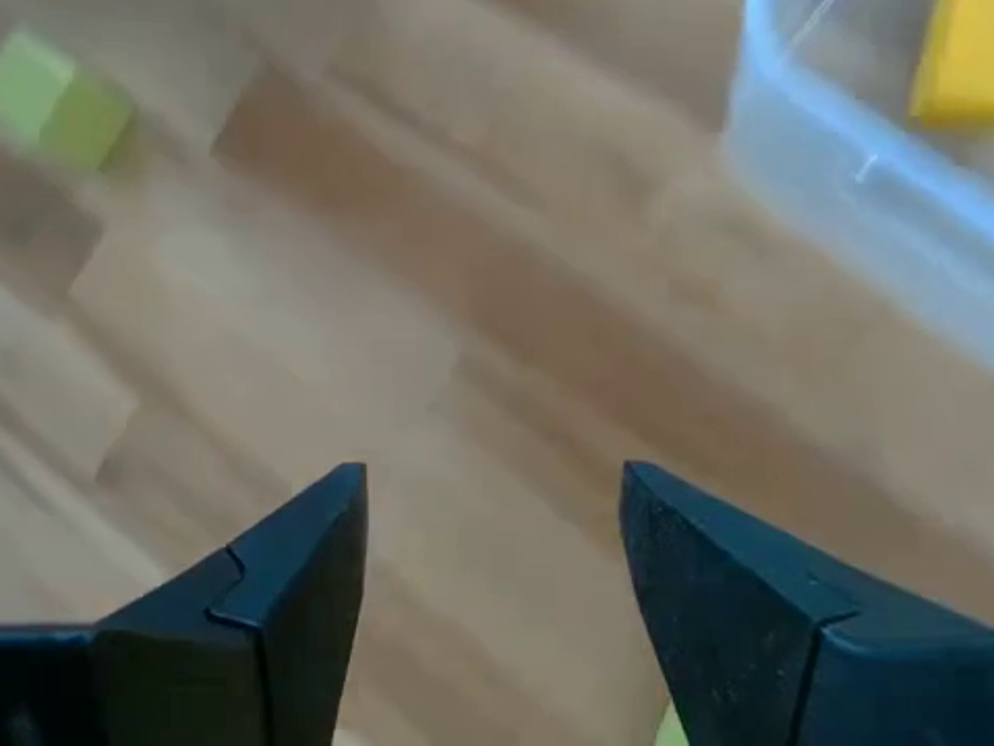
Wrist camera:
Which direction and how far sideways to align the fingertips with the green block at (x=54, y=106)?
left by 5.5 inches
whats the distance to the yellow angled block at (x=992, y=38) from the gripper fingers
7.2 inches
Homework: in the wrist camera image, how far above or below the gripper axis is the green block at (x=54, y=106)?
up by 2.4 inches
